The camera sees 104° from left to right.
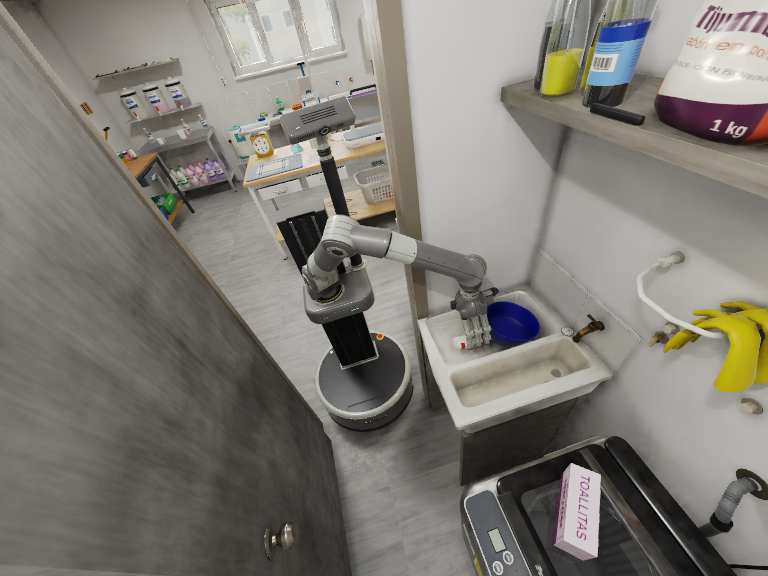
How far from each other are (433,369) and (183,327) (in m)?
0.780

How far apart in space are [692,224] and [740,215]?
80 millimetres

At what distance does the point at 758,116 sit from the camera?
13.69 inches

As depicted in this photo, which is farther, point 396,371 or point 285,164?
point 285,164

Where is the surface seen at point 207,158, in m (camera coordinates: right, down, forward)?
(-2.786, -2.044, 4.705)

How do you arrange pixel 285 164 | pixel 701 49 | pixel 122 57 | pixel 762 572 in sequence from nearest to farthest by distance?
pixel 701 49 < pixel 762 572 < pixel 285 164 < pixel 122 57

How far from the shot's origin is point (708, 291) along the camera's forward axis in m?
0.637

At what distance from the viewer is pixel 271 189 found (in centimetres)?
270.7

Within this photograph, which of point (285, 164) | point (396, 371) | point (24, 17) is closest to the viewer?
point (396, 371)

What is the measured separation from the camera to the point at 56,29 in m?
3.593

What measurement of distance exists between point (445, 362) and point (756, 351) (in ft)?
2.416

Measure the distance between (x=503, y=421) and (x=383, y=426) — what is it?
88.6 centimetres

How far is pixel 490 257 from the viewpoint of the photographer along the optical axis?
1137 mm

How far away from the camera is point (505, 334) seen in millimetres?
1228

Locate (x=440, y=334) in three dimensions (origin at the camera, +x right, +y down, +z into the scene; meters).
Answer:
(0.231, 0.190, 1.221)

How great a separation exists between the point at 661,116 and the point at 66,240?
95.3 cm

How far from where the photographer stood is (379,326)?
2.367 meters

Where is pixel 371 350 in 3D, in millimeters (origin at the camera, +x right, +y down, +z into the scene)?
(-75, 376, 1794)

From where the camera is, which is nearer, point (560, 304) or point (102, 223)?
point (102, 223)

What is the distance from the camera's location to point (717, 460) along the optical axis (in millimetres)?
725

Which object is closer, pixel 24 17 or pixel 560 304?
pixel 560 304

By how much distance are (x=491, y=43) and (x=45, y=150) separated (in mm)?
894

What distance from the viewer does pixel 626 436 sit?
1.001m
